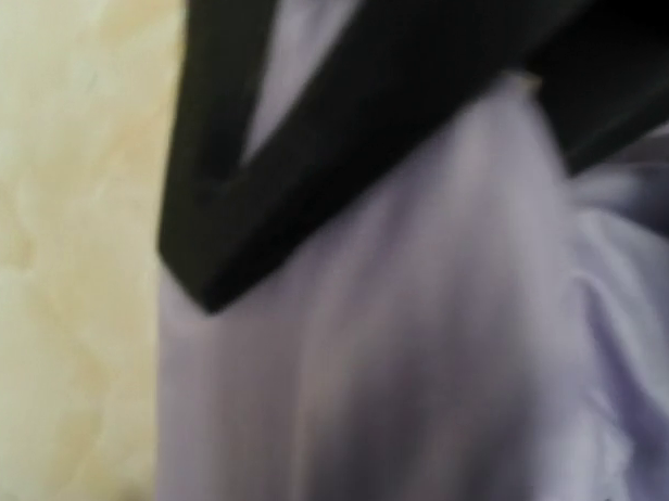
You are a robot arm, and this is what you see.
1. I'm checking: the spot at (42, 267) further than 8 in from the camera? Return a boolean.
False
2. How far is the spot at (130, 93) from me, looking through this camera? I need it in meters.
0.116 m
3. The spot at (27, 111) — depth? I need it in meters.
0.106 m
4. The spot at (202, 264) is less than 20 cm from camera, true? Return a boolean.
True
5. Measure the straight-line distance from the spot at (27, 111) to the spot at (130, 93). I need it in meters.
0.023 m
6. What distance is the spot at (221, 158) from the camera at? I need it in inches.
2.6 in
